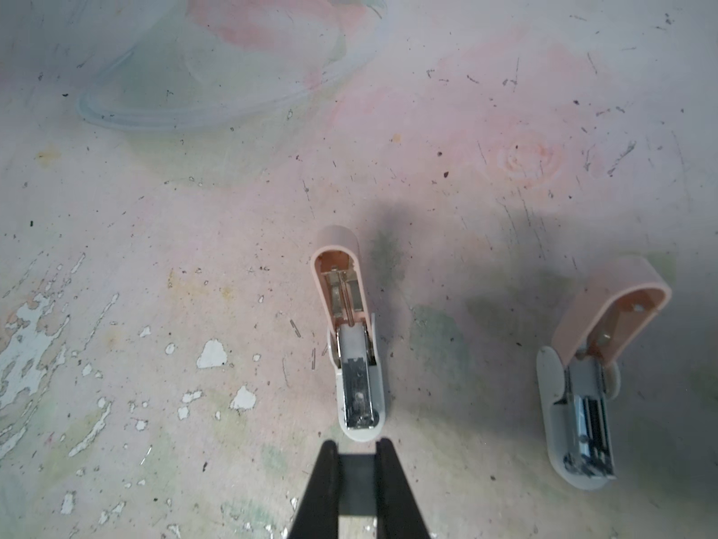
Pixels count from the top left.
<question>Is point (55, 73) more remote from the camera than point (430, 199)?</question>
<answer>Yes.</answer>
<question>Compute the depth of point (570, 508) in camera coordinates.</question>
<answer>It's 15.5 centimetres away.</answer>
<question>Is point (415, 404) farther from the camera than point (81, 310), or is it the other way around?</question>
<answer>It's point (81, 310).</answer>
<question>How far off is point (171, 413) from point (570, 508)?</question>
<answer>They're about 23.7 centimetres apart.</answer>
